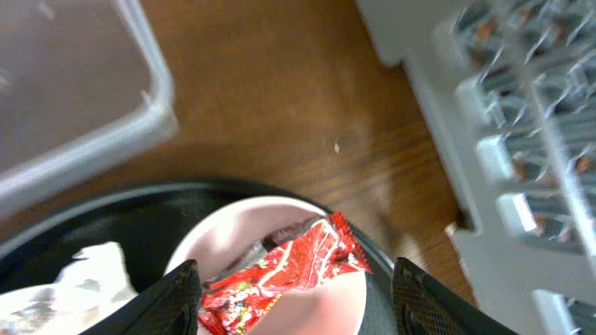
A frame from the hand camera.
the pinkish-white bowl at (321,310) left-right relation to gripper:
Right.
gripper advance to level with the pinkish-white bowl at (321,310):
2.9 inches.
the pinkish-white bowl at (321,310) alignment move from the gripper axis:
Right: 0.6 inches; down: 4.3 inches.
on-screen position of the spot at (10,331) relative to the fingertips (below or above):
Below.
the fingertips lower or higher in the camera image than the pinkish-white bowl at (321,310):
Higher.
